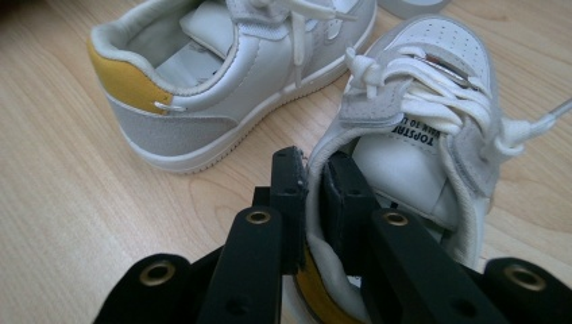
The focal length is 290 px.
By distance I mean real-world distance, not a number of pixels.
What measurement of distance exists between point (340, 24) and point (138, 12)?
95 millimetres

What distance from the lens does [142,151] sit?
0.137m

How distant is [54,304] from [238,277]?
0.132 meters

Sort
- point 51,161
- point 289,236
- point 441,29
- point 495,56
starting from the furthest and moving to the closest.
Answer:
point 495,56, point 51,161, point 441,29, point 289,236

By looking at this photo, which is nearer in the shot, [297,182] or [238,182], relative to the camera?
[297,182]

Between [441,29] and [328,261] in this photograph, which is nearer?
[328,261]

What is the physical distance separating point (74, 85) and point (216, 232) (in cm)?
12.6

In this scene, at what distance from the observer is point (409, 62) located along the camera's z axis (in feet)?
0.299

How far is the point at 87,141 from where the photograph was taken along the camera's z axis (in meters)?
0.162

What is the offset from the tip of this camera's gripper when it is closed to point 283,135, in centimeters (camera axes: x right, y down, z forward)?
(-0.9, -2.3, 5.1)

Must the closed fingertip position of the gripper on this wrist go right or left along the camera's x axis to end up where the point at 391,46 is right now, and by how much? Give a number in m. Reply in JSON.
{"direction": "right", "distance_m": 0.029}

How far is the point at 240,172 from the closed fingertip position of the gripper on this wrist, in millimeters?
54

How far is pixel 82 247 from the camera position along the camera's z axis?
142 mm

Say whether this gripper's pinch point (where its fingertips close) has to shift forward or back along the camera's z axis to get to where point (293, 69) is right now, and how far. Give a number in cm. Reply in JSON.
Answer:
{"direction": "forward", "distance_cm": 2.8}

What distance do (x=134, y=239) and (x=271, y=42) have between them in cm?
11.3

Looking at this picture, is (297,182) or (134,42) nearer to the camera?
(297,182)

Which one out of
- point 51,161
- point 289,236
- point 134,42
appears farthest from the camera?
point 51,161

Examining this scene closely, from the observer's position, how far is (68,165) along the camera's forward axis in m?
0.157

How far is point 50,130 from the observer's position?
0.164 meters

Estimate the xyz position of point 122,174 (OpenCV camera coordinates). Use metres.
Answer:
(-0.086, 0.006, 0.155)

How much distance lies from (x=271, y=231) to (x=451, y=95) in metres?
0.068

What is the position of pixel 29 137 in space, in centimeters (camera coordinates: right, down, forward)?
(-14.3, -1.4, 16.3)

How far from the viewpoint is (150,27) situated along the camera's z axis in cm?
13.8

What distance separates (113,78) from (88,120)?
0.080 meters

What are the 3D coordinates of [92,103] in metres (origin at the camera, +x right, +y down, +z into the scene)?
(-0.112, -0.035, 0.170)

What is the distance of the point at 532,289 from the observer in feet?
0.178

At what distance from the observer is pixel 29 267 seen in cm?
13.9
